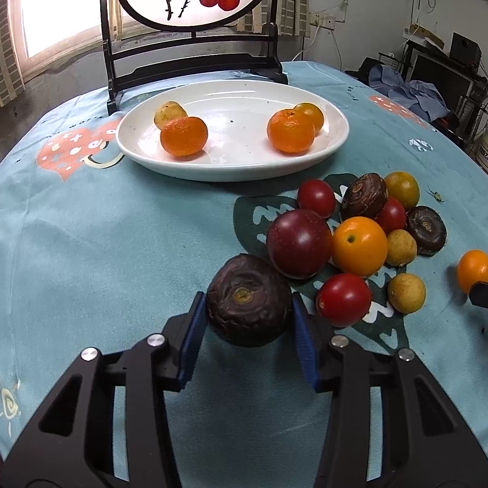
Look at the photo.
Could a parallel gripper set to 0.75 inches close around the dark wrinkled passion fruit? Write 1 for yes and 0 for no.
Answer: 0
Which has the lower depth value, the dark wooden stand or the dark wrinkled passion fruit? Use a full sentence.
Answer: Looking at the dark wooden stand and the dark wrinkled passion fruit, what sits nearer the lens is the dark wrinkled passion fruit.
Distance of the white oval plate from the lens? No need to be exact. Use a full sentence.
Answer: In this image, the depth of the white oval plate is roughly 6 inches.
